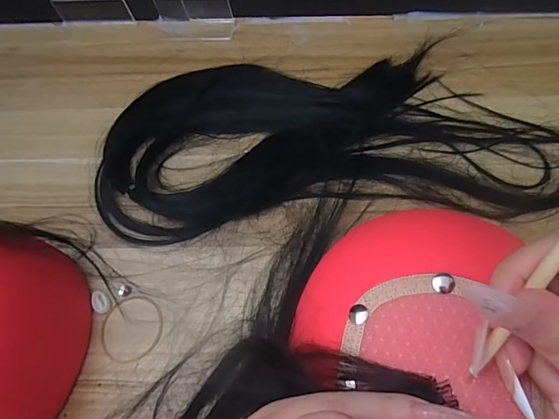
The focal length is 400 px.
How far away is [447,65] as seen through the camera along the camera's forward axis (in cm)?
38.1

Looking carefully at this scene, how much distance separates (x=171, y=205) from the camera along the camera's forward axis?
0.344 meters

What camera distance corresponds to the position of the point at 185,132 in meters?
0.388

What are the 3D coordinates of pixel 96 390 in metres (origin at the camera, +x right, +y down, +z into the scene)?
(-0.127, 0.127, 0.292)

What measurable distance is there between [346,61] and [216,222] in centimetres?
21.6

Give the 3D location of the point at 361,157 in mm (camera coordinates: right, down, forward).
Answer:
(73, -45, 342)

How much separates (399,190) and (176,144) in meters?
0.209

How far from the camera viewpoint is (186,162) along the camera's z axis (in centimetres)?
37.1

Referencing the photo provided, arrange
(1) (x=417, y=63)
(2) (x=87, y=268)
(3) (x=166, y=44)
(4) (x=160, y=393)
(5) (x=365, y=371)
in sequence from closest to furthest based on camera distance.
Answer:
1. (5) (x=365, y=371)
2. (4) (x=160, y=393)
3. (2) (x=87, y=268)
4. (1) (x=417, y=63)
5. (3) (x=166, y=44)

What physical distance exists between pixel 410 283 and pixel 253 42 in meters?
0.346

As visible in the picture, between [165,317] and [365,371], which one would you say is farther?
[165,317]

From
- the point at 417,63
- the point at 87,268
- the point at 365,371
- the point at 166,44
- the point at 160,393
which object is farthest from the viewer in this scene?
the point at 166,44

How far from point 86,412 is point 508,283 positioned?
286 mm

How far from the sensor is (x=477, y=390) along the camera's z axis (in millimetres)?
151

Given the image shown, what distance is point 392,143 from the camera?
0.350 metres

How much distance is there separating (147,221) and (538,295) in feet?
0.970

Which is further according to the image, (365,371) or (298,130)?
(298,130)

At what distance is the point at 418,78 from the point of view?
14.92 inches

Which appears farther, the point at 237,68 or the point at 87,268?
the point at 237,68

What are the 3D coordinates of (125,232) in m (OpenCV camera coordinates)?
(-0.126, 0.019, 0.346)

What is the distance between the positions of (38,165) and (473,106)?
409 mm

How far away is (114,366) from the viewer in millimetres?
299

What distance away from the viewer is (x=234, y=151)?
371mm
